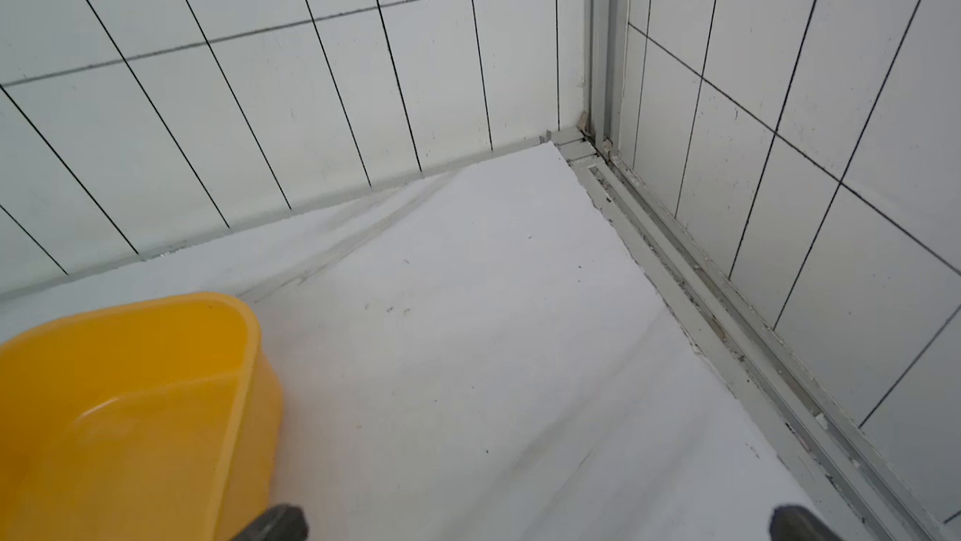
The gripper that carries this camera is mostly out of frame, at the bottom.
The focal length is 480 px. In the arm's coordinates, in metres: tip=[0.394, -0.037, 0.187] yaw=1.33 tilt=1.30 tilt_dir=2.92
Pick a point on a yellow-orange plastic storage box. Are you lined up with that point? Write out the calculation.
Yellow-orange plastic storage box: pixel (80, 469)
Where the gripper would land if it went straight down: below the image
Error right in the image: about -0.285 m
Error up in the image: about 0.093 m
Image right, in the arm's axes = (cos(yaw), sin(yaw)) = (cos(1.33), sin(1.33)) = (0.238, 0.971)
Image up, in the arm's axes = (-sin(yaw), cos(yaw)) = (-0.971, 0.238)
Move = error right * image right + error up * image up = -0.285 * (0.238, 0.971) + 0.093 * (-0.971, 0.238) = (-0.158, -0.255) m
Goal = tip + move = (0.394, -0.037) + (-0.158, -0.255) = (0.236, -0.292) m
Length of the move = sqrt((-0.158)^2 + (-0.255)^2) = 0.300 m
Lined up (within 0.02 m)? 0.300 >= 0.02, so no
